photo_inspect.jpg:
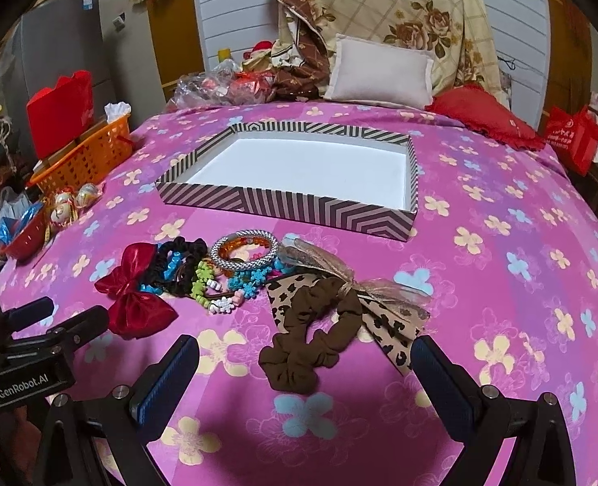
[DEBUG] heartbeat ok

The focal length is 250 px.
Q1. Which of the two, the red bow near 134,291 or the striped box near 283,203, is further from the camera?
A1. The striped box

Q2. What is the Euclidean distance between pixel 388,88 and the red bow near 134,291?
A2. About 95.8 cm

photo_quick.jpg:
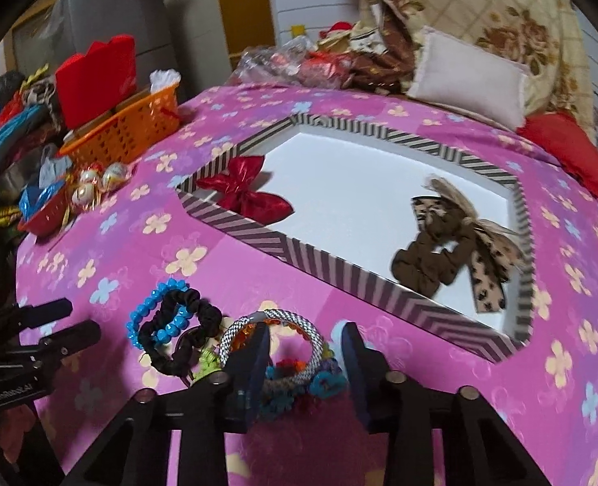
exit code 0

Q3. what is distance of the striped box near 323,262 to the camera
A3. About 16.4 cm

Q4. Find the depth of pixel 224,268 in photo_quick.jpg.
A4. About 20.6 cm

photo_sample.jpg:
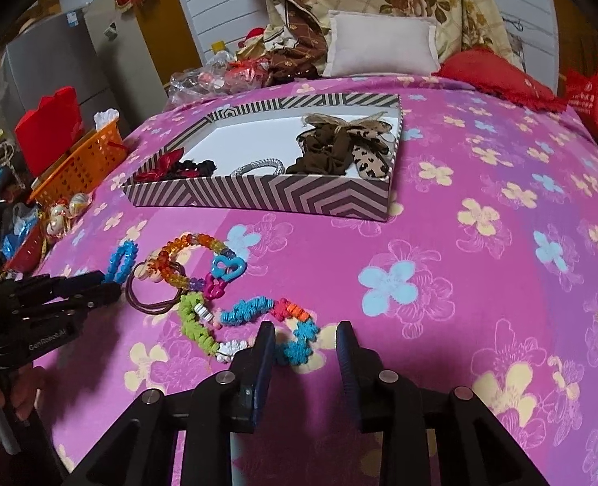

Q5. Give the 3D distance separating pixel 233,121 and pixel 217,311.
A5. About 36.9 cm

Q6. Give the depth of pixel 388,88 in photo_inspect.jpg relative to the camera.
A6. About 75.3 cm

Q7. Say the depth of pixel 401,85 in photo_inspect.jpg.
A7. About 74.2 cm

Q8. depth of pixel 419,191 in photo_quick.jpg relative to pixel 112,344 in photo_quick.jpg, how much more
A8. About 9.0 cm

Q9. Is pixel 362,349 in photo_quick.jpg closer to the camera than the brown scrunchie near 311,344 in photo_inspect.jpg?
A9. Yes

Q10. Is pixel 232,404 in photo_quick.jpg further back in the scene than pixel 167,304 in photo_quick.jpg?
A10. No

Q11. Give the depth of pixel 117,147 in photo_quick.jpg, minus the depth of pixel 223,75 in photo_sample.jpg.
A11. -42.0 cm

